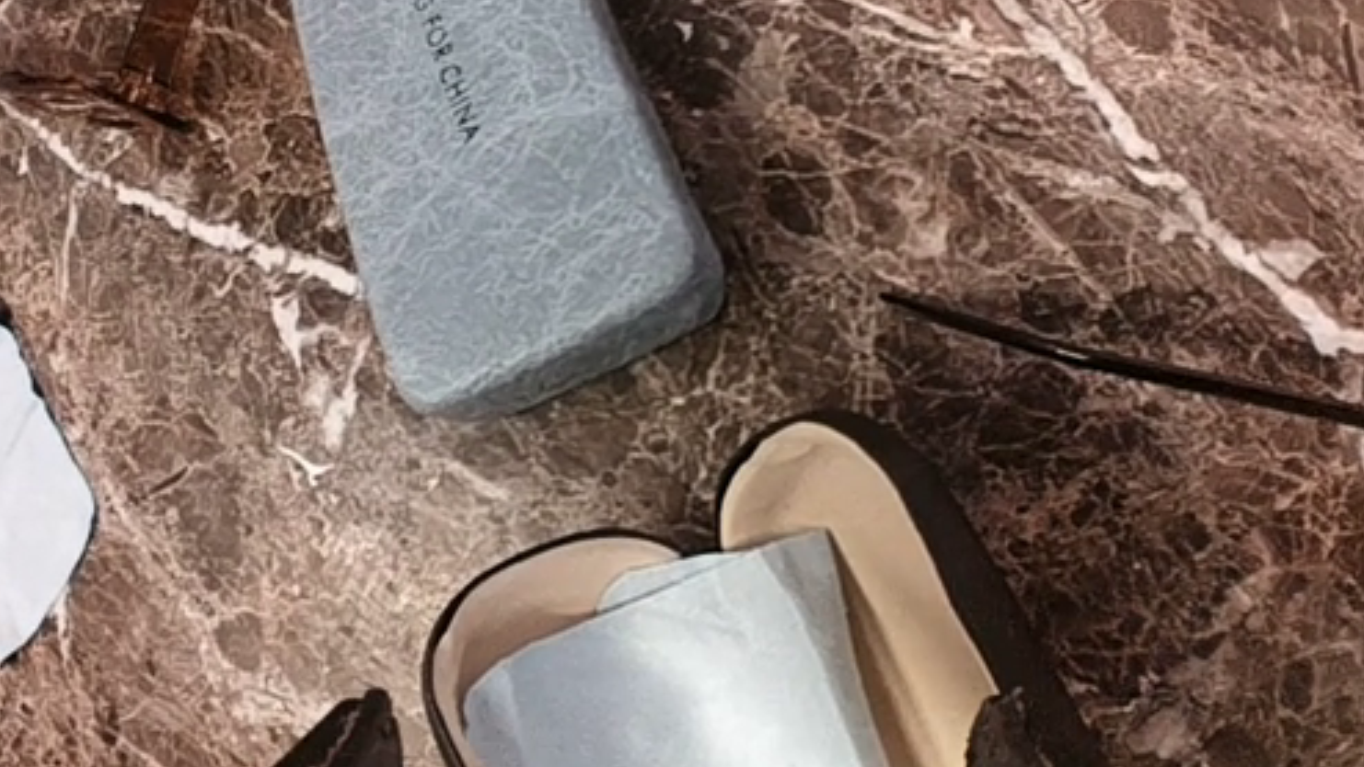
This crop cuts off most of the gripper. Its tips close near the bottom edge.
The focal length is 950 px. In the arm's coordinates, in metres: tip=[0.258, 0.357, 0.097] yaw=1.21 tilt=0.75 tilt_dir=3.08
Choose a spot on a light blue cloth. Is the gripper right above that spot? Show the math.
Light blue cloth: pixel (680, 754)
Going straight down, the gripper lands at: (789, 663)
Gap right in the image ≈ -0.022 m
Gap up in the image ≈ -0.019 m
Image right, in the arm's axes = (cos(yaw), sin(yaw)) = (cos(1.21), sin(1.21)) = (0.353, 0.936)
Image up, in the arm's axes = (-sin(yaw), cos(yaw)) = (-0.936, 0.353)
Move = gap right · image right + gap up · image up = -0.022 · (0.353, 0.936) + (-0.019) · (-0.936, 0.353) = (0.010, -0.027) m
New position = tip + move = (0.258, 0.357) + (0.010, -0.027) = (0.268, 0.330) m
Distance to move = √(0.010² + (-0.027)²) = 0.029 m
Lined up (within 0.02 m)? 0.029 ≥ 0.02, so no
